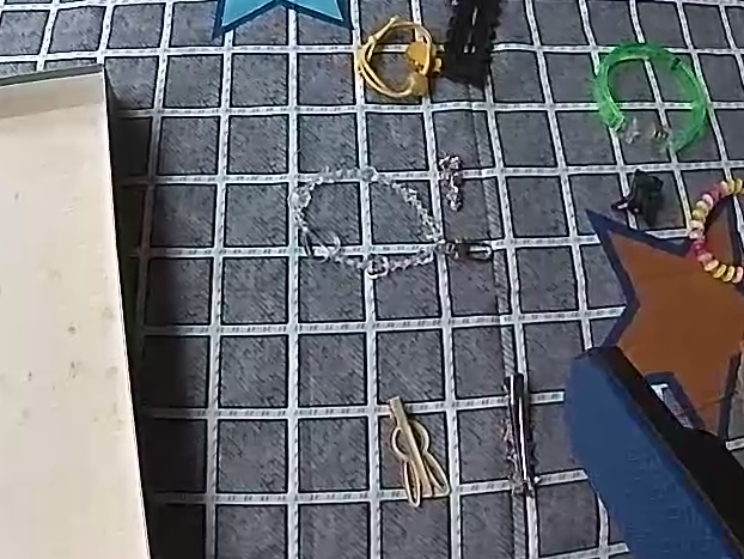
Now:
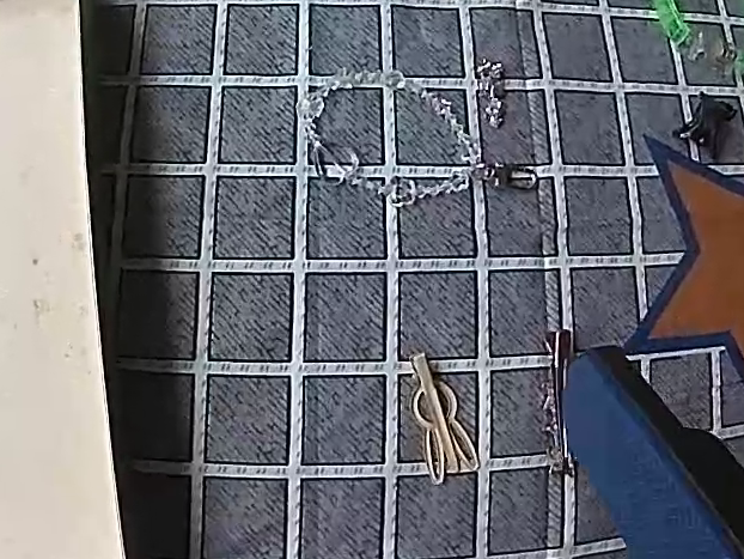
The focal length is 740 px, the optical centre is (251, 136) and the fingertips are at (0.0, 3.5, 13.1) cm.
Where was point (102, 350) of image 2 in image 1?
[131, 402]
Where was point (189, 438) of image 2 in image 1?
[203, 473]
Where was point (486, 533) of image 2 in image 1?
[459, 548]
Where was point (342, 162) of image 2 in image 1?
[326, 244]
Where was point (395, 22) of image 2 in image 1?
[369, 126]
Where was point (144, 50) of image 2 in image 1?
[159, 155]
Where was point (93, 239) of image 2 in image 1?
[123, 312]
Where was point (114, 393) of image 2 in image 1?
[141, 437]
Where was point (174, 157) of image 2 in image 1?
[187, 243]
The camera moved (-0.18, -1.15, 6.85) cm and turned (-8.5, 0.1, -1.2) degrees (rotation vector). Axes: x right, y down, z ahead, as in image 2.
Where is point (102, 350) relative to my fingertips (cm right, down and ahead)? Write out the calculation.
In image 1: (131, 402)
Lens distortion: too large to triangulate
Depth ≈ 26.5 cm
Right of the camera ≈ -5.6 cm
Down from the camera ≈ 8.0 cm
Offset = (right, down, depth) - fingertips = (-5.6, 8.0, 26.5) - (0.0, 3.5, 13.1) = (-5.6, 4.5, 13.4) cm
Between the fingers? no
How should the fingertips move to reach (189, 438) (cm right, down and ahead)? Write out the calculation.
In image 1: (203, 473)
Lens distortion: too large to triangulate
Depth ≈ 28.5 cm
Right of the camera ≈ -2.6 cm
Down from the camera ≈ 12.4 cm
Offset = (right, down, depth) - fingertips = (-2.6, 12.4, 28.5) - (0.0, 3.5, 13.1) = (-2.6, 8.9, 15.4) cm
Between the fingers? no
